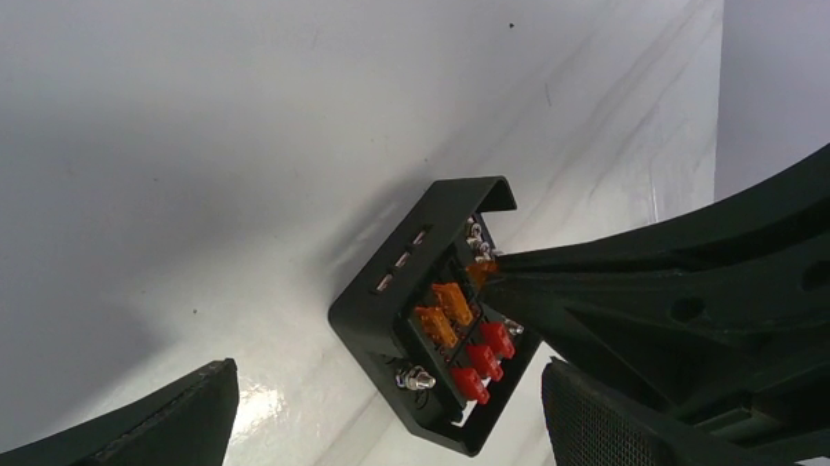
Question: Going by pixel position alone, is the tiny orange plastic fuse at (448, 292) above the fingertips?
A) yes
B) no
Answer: A)

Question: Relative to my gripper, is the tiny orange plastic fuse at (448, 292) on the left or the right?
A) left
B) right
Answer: B)

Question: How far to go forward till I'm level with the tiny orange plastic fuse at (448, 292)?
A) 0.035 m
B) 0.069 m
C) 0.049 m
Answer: C)

